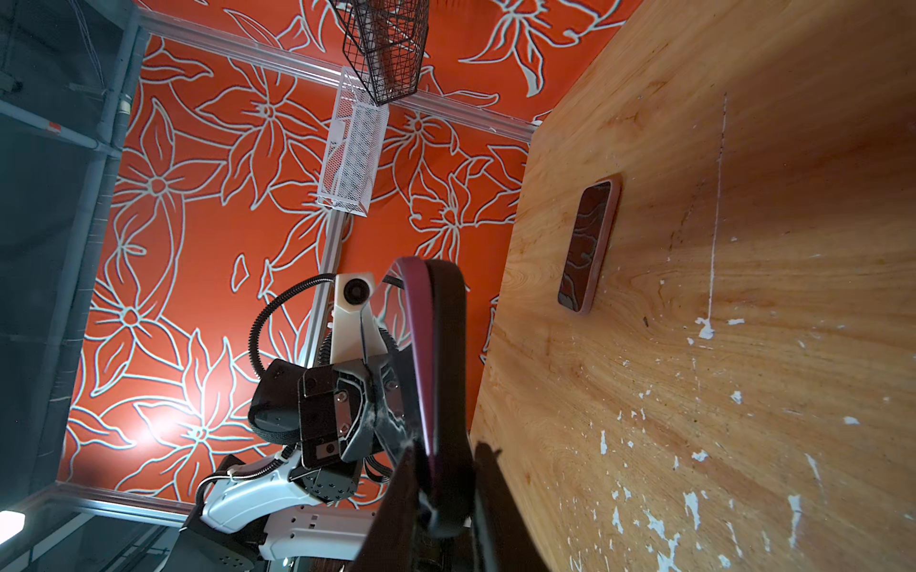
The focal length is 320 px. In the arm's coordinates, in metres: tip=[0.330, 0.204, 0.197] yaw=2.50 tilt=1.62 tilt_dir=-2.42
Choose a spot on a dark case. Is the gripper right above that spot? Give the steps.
Dark case: at (449, 347)
Spot straight below the gripper: right of the picture
Offset right in the picture ≈ 0.032 m (measured in the arm's xy plane; from this camera angle, the point appears left of the landing spot)
Offset up in the picture ≈ 0.002 m
Picture right, in the arm's axes = (cos(yaw), sin(yaw)) = (cos(2.50), sin(2.50)) = (-0.801, 0.598)
Picture up, in the arm's axes = (-sin(yaw), cos(yaw)) = (-0.598, -0.801)
Move = offset right · picture right + offset up · picture up = 0.032 · (-0.801, 0.598) + 0.002 · (-0.598, -0.801) = (-0.027, 0.018) m
Target = tip + move = (0.330, 0.204) + (-0.027, 0.018) = (0.303, 0.222) m
Length of the move = √((-0.027)² + 0.018²) = 0.032 m
Lined up (within 0.02 m)? 0.032 ≥ 0.02, so no
